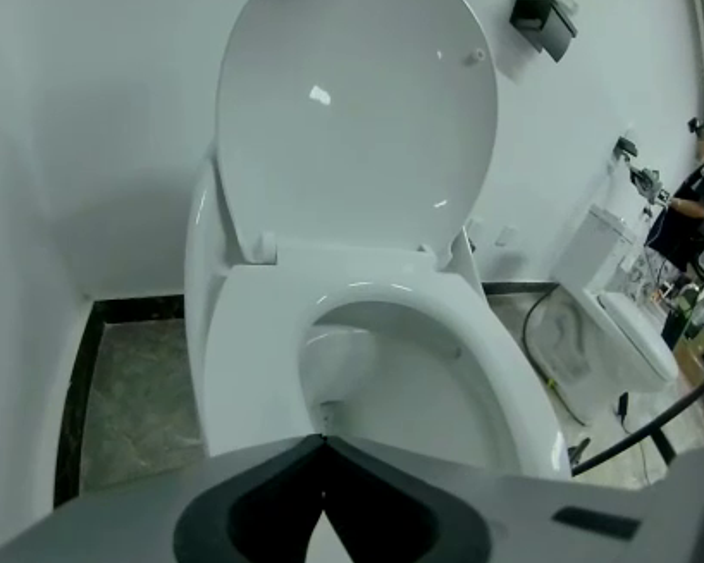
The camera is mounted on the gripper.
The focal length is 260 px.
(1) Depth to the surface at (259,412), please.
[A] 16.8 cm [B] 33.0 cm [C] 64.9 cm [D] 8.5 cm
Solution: A
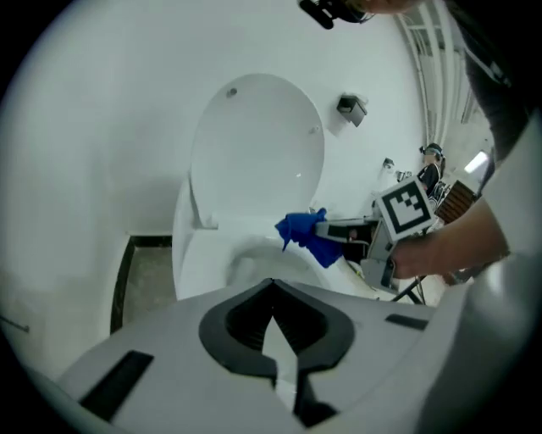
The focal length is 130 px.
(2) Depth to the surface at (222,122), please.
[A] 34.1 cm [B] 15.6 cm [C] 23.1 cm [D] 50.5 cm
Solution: C
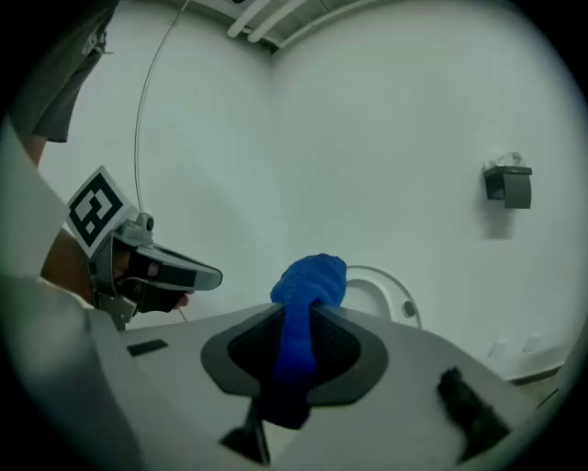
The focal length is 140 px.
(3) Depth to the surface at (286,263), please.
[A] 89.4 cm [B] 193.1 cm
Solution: A
